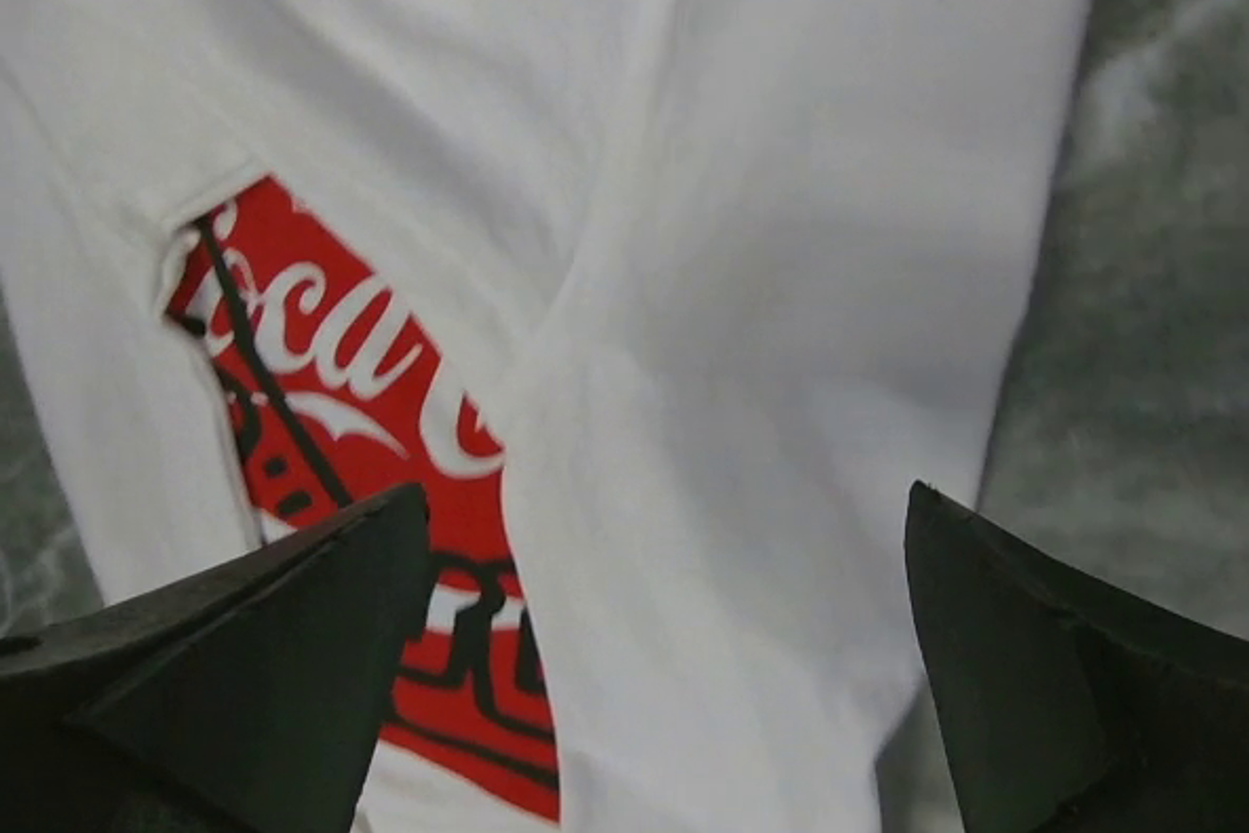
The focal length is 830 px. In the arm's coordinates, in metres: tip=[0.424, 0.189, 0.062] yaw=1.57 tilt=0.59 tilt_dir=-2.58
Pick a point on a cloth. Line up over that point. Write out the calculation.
Cloth: pixel (690, 169)
Spot straight below the gripper: (736, 417)
Offset right in the picture: about -0.010 m
Offset up in the picture: about 0.054 m
Picture right, in the arm's axes = (cos(yaw), sin(yaw)) = (cos(1.57), sin(1.57)) = (0.001, 1.000)
Picture up, in the arm's axes = (-sin(yaw), cos(yaw)) = (-1.000, 0.001)
Move = offset right * picture right + offset up * picture up = -0.010 * (0.001, 1.000) + 0.054 * (-1.000, 0.001) = (-0.054, -0.010) m
Target = tip + move = (0.424, 0.189) + (-0.054, -0.010) = (0.370, 0.179) m
Length of the move = sqrt((-0.054)^2 + (-0.010)^2) = 0.055 m
Lined up already (within 0.02 m)? 0.055 >= 0.02, so no
